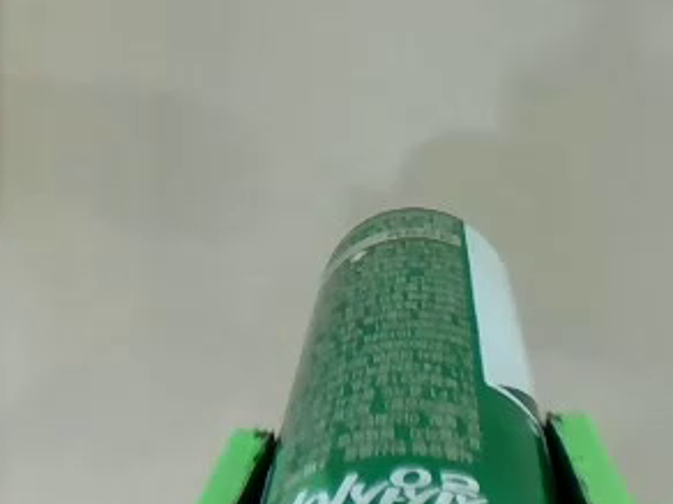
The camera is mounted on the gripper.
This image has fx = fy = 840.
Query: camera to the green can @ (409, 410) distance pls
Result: Approximately 121 millimetres
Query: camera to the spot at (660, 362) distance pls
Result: Approximately 295 millimetres
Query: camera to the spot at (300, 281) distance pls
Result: Approximately 319 millimetres
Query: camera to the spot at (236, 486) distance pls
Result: Approximately 126 millimetres
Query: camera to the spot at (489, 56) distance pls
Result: Approximately 278 millimetres
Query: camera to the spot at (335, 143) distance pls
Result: Approximately 300 millimetres
